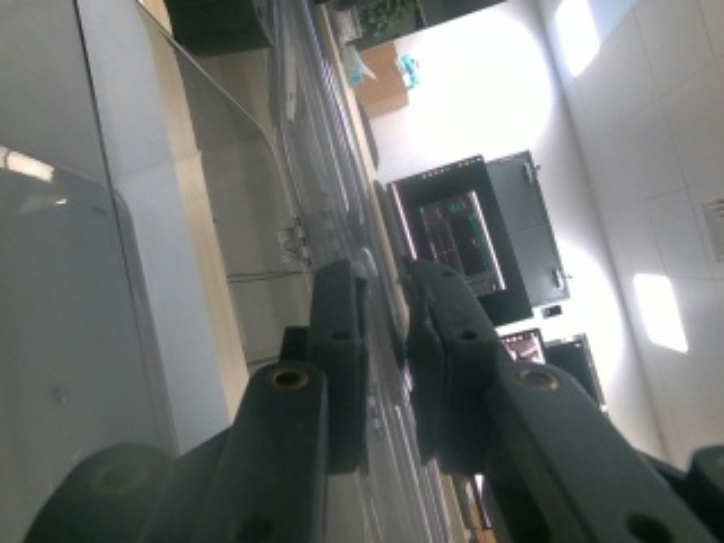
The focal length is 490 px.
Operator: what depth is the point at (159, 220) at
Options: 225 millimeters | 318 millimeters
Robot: 318 millimeters
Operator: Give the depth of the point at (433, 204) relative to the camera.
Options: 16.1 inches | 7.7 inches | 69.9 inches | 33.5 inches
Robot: 69.9 inches
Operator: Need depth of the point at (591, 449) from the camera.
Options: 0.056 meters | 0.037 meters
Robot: 0.056 meters
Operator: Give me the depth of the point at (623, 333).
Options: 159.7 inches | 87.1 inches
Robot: 159.7 inches
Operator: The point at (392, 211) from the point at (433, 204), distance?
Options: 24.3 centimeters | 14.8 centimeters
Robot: 14.8 centimeters
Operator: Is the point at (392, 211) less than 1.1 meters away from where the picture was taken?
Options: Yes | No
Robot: No
